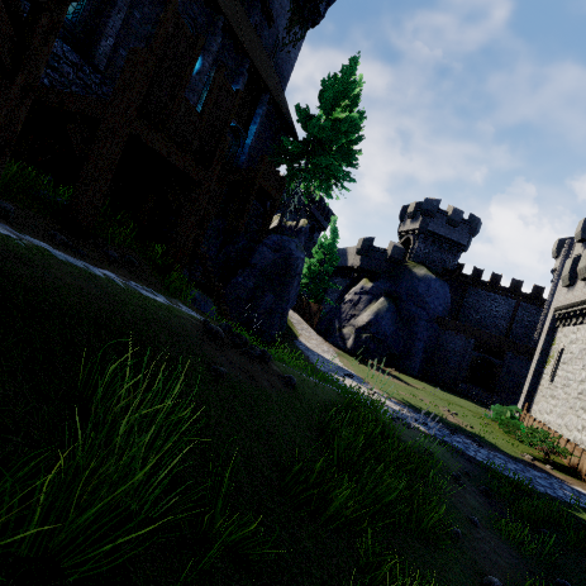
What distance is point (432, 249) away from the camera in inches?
1684

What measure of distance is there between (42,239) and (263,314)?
60.2 ft

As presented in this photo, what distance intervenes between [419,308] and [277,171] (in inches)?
874

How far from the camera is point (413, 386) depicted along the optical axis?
28.1 m

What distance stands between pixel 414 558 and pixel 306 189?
24.3m

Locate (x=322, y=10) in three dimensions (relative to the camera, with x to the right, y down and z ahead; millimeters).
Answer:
(2352, -22848, 31897)

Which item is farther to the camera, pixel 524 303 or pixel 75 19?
pixel 524 303

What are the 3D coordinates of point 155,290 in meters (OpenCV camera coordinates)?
(-2.57, -0.05, 7.49)

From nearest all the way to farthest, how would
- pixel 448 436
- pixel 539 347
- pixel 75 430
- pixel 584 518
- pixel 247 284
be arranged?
1. pixel 75 430
2. pixel 584 518
3. pixel 448 436
4. pixel 247 284
5. pixel 539 347

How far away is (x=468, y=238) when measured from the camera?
42.9 metres

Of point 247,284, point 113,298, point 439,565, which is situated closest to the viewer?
point 113,298

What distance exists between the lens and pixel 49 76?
1167cm

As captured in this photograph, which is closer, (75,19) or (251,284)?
(75,19)

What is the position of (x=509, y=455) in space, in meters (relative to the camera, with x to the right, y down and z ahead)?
(8.78, 6.56, 16.96)

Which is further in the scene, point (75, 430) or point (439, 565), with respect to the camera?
point (439, 565)

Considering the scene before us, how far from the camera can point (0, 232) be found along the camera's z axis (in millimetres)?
2994

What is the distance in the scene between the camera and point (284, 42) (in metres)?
29.5

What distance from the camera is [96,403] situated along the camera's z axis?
2474 millimetres

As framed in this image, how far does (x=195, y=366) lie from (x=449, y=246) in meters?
43.0

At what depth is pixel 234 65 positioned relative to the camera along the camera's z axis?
66.9 feet

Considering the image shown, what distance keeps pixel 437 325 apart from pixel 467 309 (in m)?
8.10

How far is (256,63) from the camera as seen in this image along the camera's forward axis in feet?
70.6

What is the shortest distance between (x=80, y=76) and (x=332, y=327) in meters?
31.0
